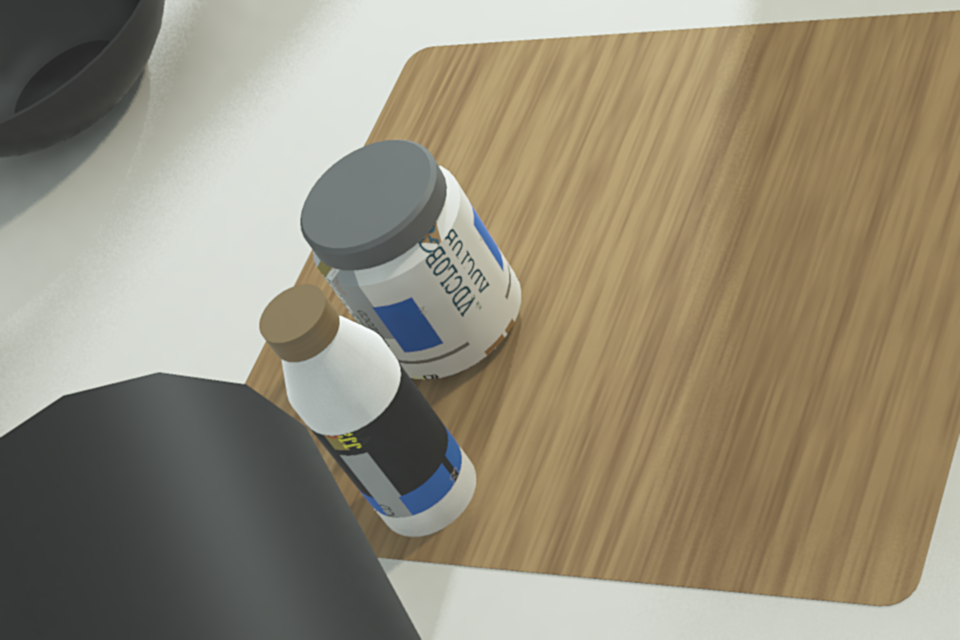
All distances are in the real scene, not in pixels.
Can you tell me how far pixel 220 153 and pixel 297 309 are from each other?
1.108 ft

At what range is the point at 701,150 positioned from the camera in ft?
3.135

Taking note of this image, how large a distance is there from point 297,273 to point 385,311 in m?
0.145

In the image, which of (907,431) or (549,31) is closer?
(907,431)

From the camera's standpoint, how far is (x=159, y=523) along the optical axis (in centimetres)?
43.2

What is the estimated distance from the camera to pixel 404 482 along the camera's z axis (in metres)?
0.848

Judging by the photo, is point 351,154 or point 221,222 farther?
point 221,222

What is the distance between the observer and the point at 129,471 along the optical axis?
1.464 ft

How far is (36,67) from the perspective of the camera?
1.255 metres

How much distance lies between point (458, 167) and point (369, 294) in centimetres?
16.0

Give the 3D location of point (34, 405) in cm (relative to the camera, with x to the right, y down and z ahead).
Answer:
(-23.2, 4.5, 104.8)

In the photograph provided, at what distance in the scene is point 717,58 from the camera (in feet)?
3.258

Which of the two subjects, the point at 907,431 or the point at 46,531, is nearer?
the point at 46,531

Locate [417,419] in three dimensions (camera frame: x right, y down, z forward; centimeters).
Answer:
(-2.6, 4.1, 83.9)

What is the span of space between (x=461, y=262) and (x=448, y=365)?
2.13 inches

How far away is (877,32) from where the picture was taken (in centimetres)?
95.6

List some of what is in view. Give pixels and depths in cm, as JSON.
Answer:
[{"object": "bottle", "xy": [368, 413], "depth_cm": 81.8}]

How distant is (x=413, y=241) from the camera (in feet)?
2.856
